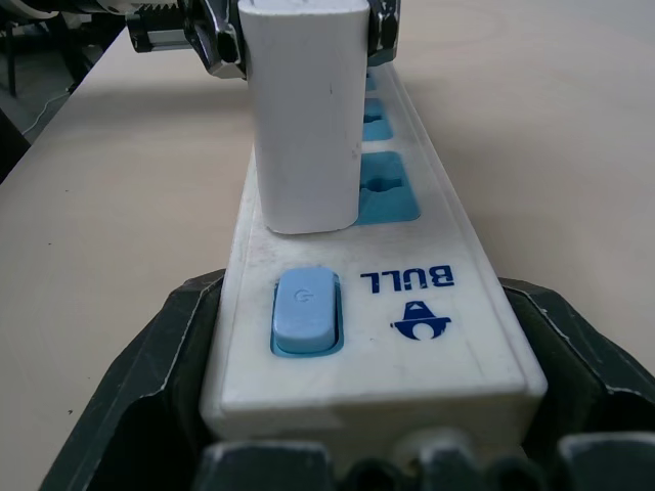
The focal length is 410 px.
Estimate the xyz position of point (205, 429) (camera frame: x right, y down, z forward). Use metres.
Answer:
(-0.019, 0.029, 0.064)

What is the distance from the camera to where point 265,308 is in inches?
2.99

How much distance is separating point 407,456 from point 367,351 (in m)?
0.018

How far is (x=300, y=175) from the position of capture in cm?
8.4

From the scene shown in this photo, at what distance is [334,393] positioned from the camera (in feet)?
0.206

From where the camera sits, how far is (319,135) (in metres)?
0.081

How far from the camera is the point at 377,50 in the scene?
0.243ft

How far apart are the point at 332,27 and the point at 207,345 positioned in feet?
0.195

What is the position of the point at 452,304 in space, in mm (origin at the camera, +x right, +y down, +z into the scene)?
(24, 11, 73)

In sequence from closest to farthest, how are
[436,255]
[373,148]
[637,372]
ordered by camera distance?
[637,372], [436,255], [373,148]

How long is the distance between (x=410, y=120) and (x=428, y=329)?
0.296 ft

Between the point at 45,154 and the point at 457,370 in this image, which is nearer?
the point at 457,370

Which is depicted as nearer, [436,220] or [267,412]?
[267,412]

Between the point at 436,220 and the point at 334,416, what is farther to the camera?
the point at 436,220

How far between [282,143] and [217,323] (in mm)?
38

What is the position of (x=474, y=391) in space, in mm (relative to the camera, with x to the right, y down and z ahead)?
(23, 22, 62)

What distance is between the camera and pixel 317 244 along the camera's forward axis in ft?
0.295

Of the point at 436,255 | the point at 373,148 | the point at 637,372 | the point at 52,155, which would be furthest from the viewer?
the point at 52,155

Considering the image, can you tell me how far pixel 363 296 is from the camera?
7.7cm

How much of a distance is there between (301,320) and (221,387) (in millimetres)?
17

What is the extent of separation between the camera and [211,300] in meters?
0.078

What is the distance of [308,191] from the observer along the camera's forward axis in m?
0.086
